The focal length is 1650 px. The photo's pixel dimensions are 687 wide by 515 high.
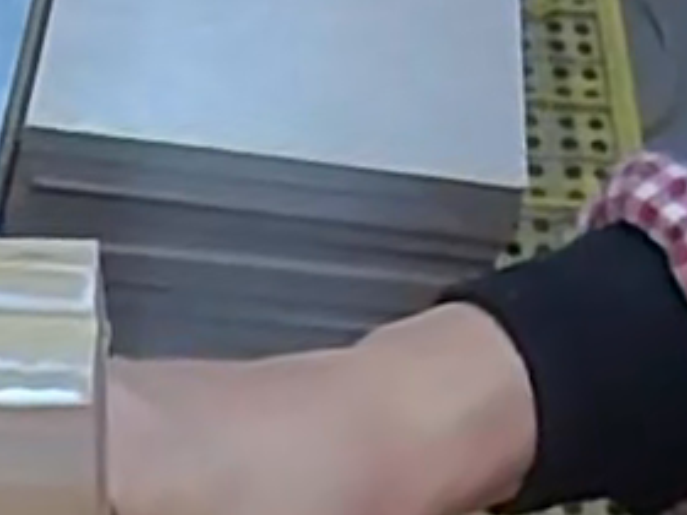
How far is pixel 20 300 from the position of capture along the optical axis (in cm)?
25.4

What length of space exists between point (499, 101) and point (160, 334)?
0.604 ft

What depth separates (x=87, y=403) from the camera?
0.257m

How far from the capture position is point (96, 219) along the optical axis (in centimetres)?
64.9

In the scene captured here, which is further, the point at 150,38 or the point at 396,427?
the point at 150,38

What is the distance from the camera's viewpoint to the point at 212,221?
650 mm

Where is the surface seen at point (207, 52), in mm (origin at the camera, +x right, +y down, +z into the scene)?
(-54, -81, 649)

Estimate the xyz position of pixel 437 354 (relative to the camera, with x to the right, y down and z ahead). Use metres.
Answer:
(0.020, 0.021, 0.361)

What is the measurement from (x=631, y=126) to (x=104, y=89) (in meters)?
0.641

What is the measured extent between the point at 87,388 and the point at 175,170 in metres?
0.370

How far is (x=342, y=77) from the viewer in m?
0.652

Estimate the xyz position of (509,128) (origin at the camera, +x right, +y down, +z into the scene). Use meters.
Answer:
(0.063, -0.049, 0.632)

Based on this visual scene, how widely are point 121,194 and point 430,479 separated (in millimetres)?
320

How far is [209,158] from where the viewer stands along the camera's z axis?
61.6cm

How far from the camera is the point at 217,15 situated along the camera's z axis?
66.4 centimetres

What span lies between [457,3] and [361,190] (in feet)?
0.343

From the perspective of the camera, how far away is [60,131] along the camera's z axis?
60.8cm

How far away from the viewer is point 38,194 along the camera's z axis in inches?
25.28

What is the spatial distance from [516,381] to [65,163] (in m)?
0.306
